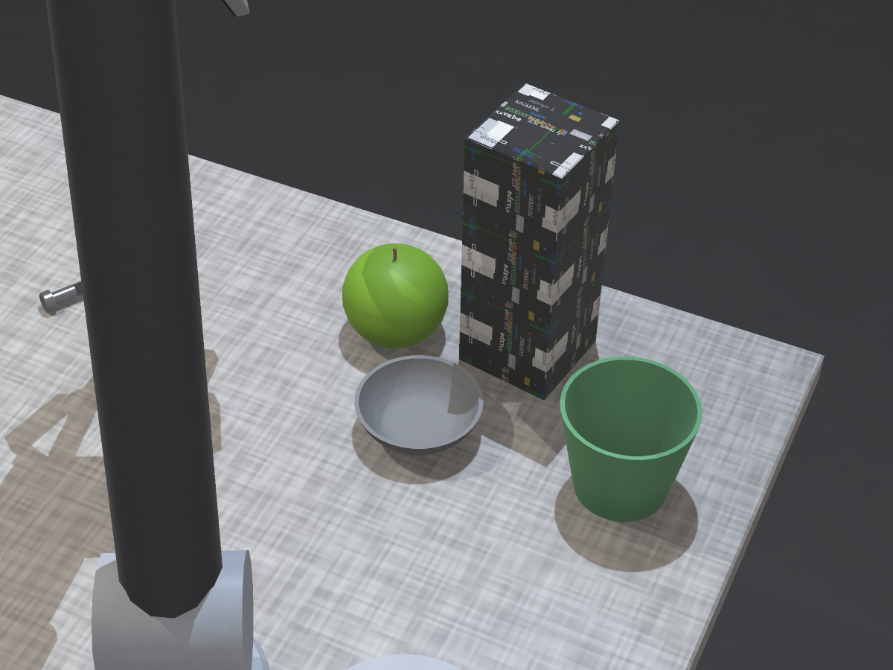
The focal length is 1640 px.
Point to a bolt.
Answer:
[59, 296]

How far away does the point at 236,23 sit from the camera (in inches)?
105.95

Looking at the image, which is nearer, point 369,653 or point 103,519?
point 369,653

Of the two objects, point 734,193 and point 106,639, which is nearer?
point 106,639

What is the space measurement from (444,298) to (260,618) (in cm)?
27.4

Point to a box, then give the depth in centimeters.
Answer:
(534,237), 105.8 centimeters

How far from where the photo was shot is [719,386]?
3.820 feet

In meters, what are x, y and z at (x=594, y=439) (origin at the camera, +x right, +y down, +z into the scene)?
(0.100, 0.070, 1.104)

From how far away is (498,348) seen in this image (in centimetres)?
114.7

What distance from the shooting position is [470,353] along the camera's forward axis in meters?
1.167

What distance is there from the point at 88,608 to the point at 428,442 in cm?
25.1

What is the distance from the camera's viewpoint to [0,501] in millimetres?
1080

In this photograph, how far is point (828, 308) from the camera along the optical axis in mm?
2220

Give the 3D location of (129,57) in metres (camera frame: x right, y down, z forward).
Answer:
(-0.137, -0.119, 0.707)

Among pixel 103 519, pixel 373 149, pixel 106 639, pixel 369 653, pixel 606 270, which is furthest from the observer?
pixel 373 149

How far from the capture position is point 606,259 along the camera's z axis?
2.285 meters

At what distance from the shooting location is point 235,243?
1.268 m

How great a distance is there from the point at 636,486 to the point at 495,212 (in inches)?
7.80

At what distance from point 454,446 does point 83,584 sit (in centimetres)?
26.2
